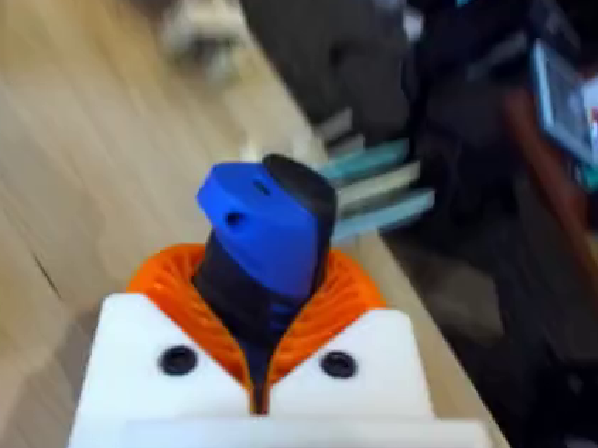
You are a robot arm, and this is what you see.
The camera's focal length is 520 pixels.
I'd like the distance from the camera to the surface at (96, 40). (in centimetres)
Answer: 41.4
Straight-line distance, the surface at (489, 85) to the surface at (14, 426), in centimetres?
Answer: 186.1
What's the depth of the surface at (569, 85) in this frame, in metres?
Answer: 1.483
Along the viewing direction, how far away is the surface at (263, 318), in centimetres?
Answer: 16.5
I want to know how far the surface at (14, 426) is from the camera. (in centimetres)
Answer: 28.0
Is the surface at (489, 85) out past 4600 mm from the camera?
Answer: no
